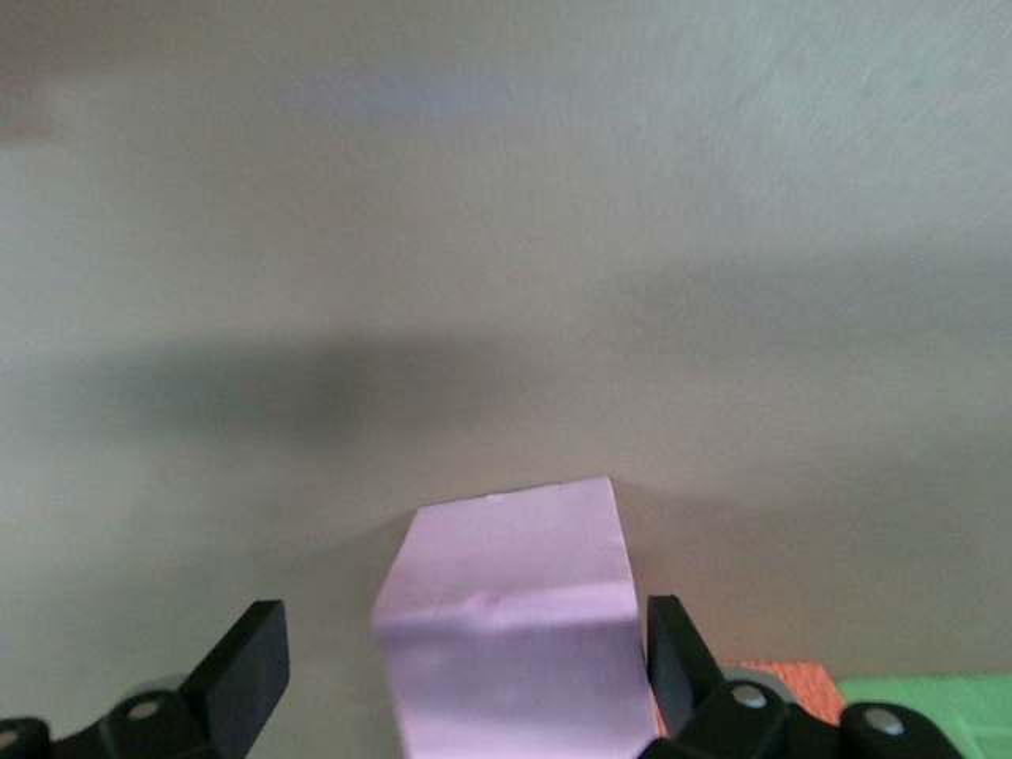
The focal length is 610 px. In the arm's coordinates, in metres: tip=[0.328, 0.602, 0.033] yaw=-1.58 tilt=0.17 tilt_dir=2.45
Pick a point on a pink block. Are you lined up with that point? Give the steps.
Pink block: at (513, 633)
Where the gripper would land: (469, 604)
Offset right in the picture ≈ 0.014 m
Offset up in the picture ≈ 0.008 m (measured parallel to the ground, though from here the point appears below the landing spot)
Picture right, in the arm's axes = (cos(yaw), sin(yaw)) = (cos(-1.58), sin(-1.58)) = (-0.009, -1.000)
Picture up, in the arm's axes = (-sin(yaw), cos(yaw)) = (1.000, -0.009)
Move = offset right · picture right + offset up · picture up = 0.014 · (-0.009, -1.000) + 0.008 · (1.000, -0.009) = (0.008, -0.014) m
Target = tip + move = (0.328, 0.602) + (0.008, -0.014) = (0.336, 0.588) m
Distance to move = √(0.008² + (-0.014)²) = 0.016 m
Lined up (within 0.02 m)? 0.016 < 0.02, so yes
